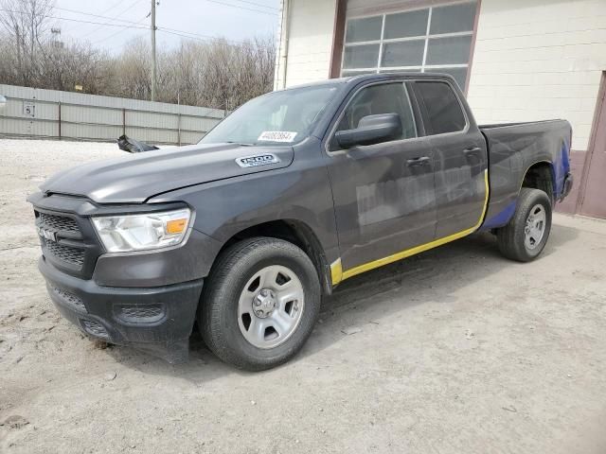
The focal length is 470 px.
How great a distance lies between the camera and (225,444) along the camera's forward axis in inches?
93.1

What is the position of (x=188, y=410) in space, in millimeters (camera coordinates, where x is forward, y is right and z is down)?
(2629, -641, 1029)

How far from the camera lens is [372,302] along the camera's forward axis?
4.19m

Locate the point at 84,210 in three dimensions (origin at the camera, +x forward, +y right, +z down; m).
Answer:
(2.62, -1.22, -0.09)

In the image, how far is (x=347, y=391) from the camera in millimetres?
2822

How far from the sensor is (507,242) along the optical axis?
5.16 meters

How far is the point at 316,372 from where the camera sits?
3.03 m

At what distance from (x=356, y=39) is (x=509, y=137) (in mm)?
8402

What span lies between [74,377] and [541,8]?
9282mm

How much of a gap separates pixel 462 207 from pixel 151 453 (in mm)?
3215

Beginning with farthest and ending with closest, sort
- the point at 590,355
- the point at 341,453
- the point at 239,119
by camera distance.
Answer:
the point at 239,119
the point at 590,355
the point at 341,453

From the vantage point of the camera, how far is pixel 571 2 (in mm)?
7984

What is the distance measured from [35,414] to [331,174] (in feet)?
7.44

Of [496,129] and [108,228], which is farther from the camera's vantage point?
[496,129]

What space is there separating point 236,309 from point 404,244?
1.64 meters

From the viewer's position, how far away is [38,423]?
2.47 metres

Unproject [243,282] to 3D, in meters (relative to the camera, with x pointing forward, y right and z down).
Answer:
(2.82, -0.36, 0.33)

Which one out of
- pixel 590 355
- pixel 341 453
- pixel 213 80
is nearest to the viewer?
pixel 341 453

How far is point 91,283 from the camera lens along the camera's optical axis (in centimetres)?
266

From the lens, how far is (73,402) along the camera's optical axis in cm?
266

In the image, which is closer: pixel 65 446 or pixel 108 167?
pixel 65 446

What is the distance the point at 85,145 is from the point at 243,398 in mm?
23116

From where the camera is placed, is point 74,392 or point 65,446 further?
point 74,392
